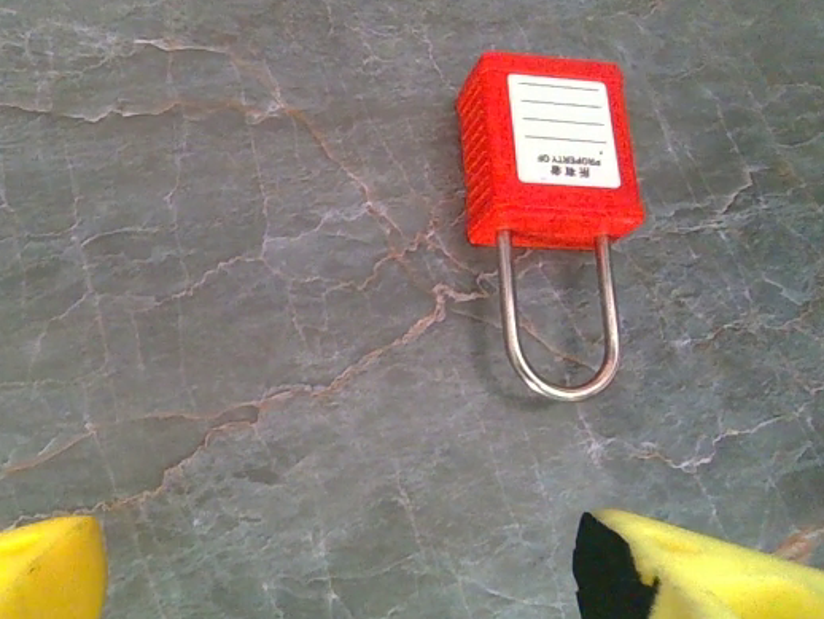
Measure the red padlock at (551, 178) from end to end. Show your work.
True size: about 8.6 cm
Edges: (541, 58), (571, 400)
Size in pixels = sqrt((571 - 541)^2 + (400 - 58)^2) = 343 px
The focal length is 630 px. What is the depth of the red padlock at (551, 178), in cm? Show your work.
Distance = focal length * true size / size in pixels = 630 * 8.6 / 343 = 15.8 cm
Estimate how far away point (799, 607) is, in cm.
6.7
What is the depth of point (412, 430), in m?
0.149
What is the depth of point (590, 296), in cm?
16.5
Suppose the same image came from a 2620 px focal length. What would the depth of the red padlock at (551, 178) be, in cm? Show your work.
Distance = focal length * true size / size in pixels = 2620 * 8.6 / 343 = 65.7 cm
